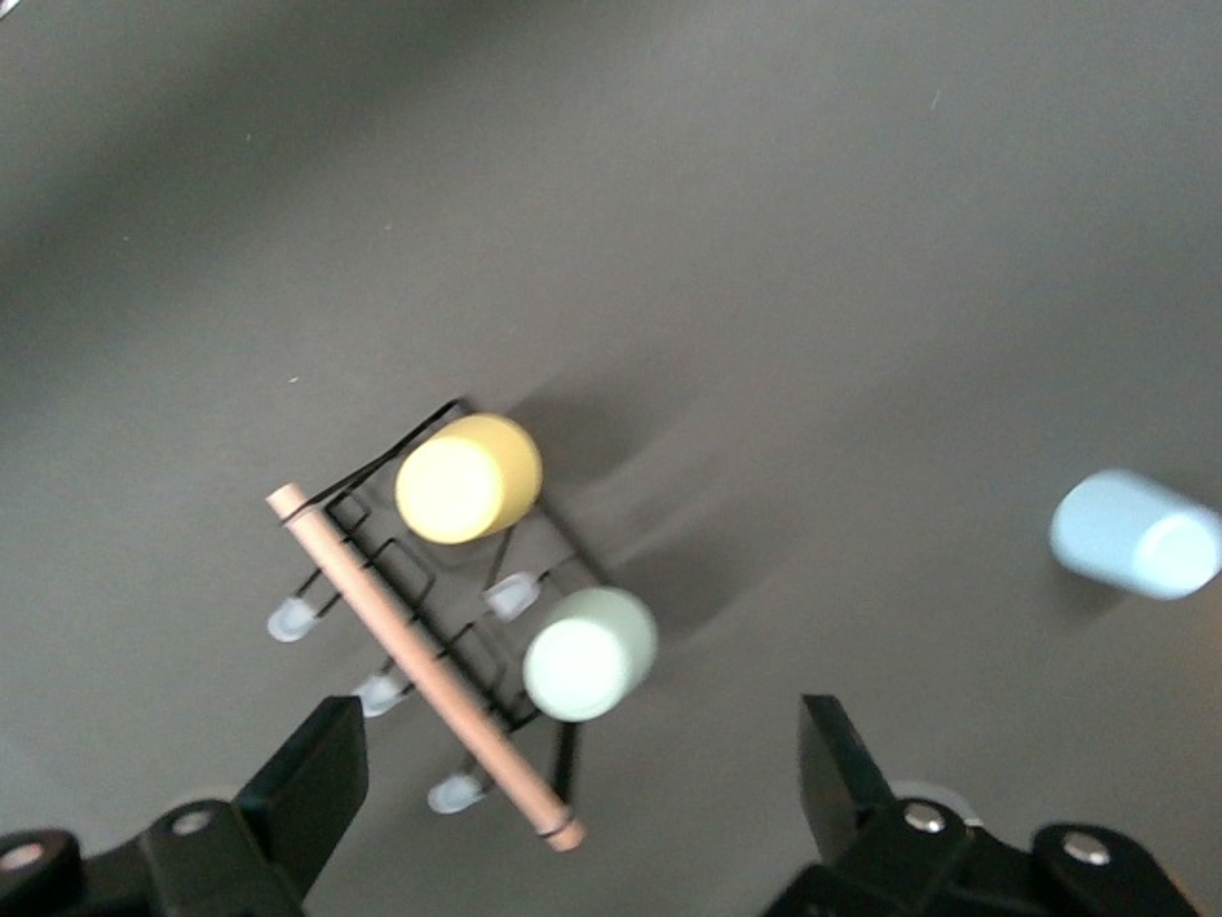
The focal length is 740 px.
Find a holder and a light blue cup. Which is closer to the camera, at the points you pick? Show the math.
Holder: at (377, 497), depth ≈ 54.8 cm
Light blue cup: at (1137, 537), depth ≈ 48.2 cm
Compare the depths: 48.2 < 54.8
Closer: light blue cup
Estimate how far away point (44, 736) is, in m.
0.576
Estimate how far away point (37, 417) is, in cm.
53.2
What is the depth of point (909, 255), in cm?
52.1
